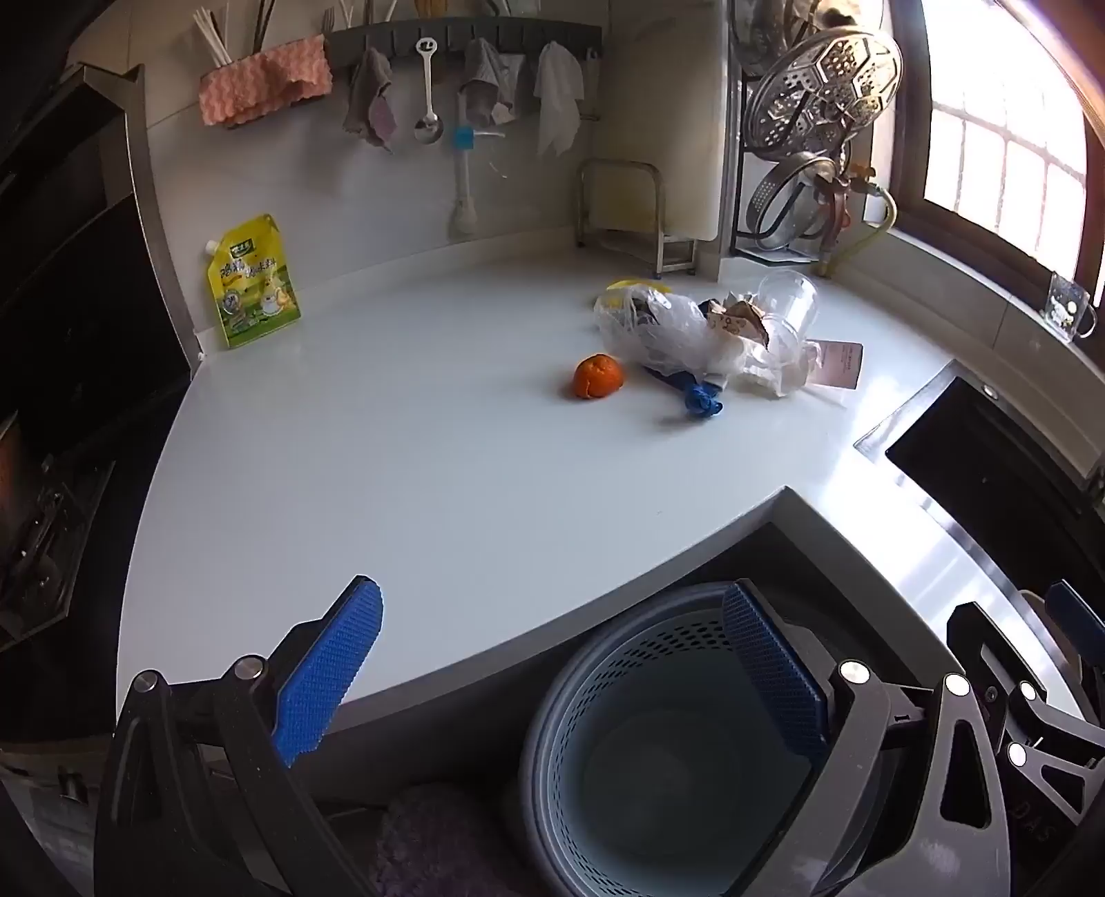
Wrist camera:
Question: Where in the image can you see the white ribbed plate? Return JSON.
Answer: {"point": null}

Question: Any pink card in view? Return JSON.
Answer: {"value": true}

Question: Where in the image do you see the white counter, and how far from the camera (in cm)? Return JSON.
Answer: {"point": [414, 449], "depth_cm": 29.5}

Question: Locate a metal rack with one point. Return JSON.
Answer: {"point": [625, 206]}

